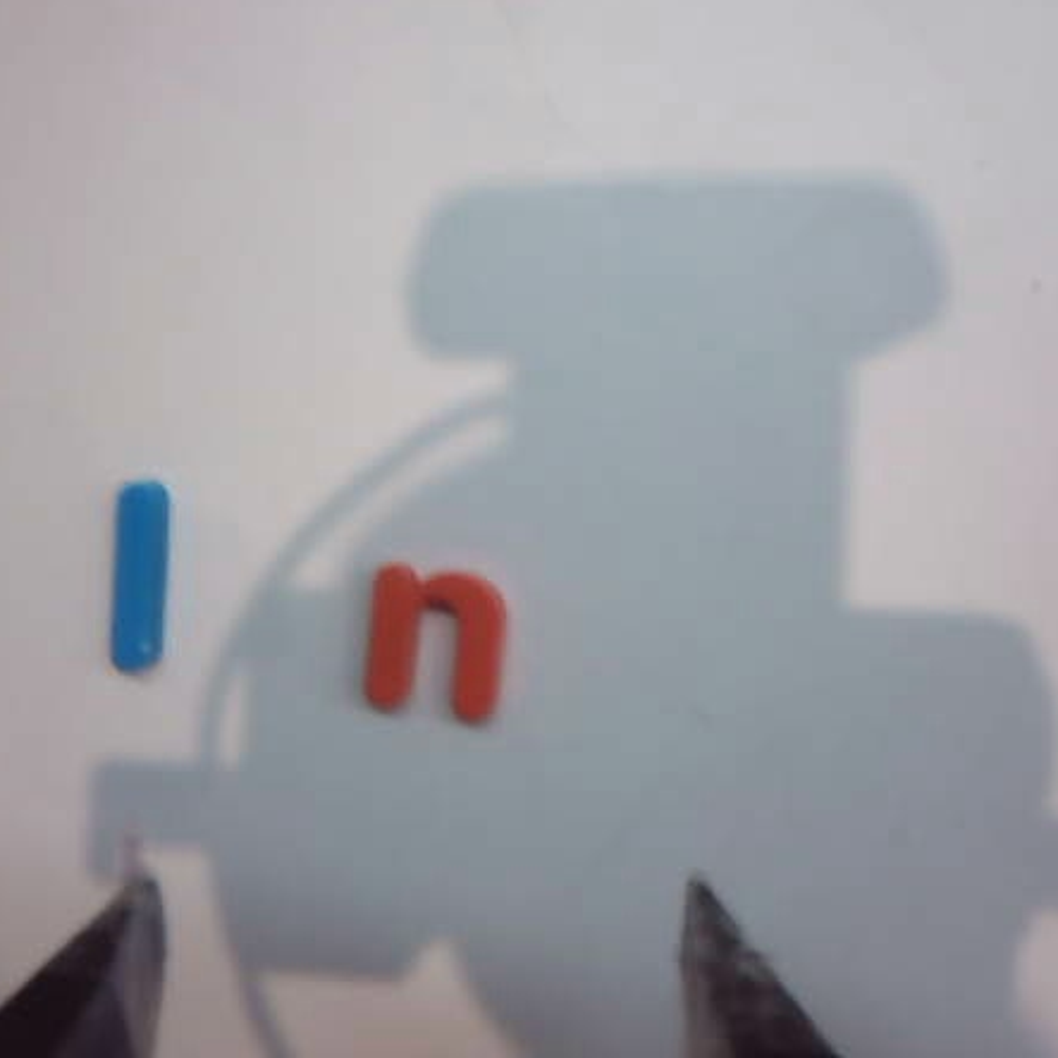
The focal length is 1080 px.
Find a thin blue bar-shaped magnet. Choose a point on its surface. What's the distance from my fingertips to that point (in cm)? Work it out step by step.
Where the fingertips would meet: pixel (418, 904), depth ≈ 9.6 cm
Thin blue bar-shaped magnet: pixel (142, 519), depth ≈ 18.3 cm
Forward = object depth − fingertip depth = 18.3 − 9.6 = 8.7 cm
Right of the fingertips ≈ -5.5 cm
Down from the fingertips ≈ -3.1 cm
Distance = √(forward² + right² + down²) = √(8.7² + (-5.5)² + (-3.1)²) = 10.7 cm
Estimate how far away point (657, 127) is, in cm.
17.6
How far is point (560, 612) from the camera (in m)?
0.177
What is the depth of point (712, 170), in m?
0.174
